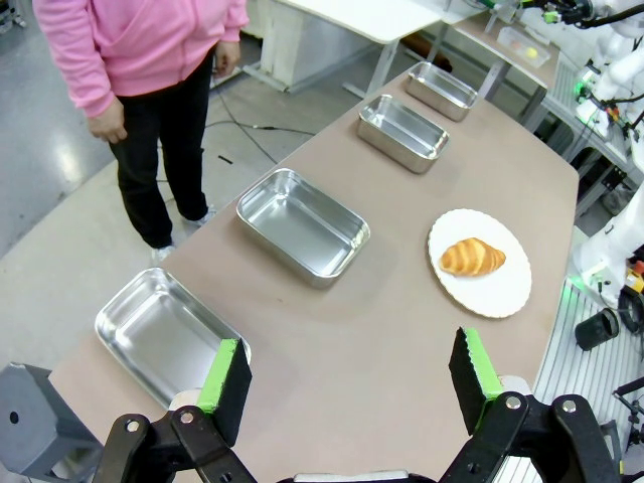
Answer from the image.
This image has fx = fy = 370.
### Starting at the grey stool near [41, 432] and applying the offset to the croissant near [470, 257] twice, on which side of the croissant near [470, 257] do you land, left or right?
Right

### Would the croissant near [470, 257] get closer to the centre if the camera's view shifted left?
No

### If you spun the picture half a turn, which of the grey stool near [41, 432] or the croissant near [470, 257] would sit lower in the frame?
The croissant

